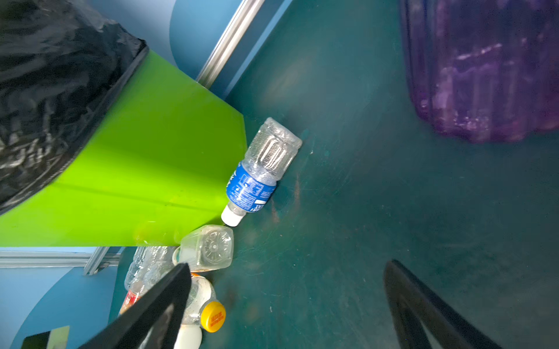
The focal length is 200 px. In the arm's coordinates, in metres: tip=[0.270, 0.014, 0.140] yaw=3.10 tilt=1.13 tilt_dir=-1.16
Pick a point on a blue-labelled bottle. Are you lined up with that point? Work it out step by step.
Blue-labelled bottle: pixel (257, 178)
Spot straight below the gripper: (376, 270)
Error right in the image: about -0.115 m
Error up in the image: about 0.105 m
Image right, in the arm's axes = (cos(yaw), sin(yaw)) = (cos(3.10), sin(3.10)) = (-0.999, 0.042)
Image up, in the arm's axes = (-sin(yaw), cos(yaw)) = (-0.042, -0.999)
Move = error right * image right + error up * image up = -0.115 * (-0.999, 0.042) + 0.105 * (-0.042, -0.999) = (0.110, -0.110) m
New position = tip + move = (0.270, 0.014) + (0.110, -0.110) = (0.380, -0.096) m
Length of the move = sqrt(0.110^2 + (-0.110)^2) = 0.156 m
Lined up (within 0.02 m)? 0.156 >= 0.02, so no
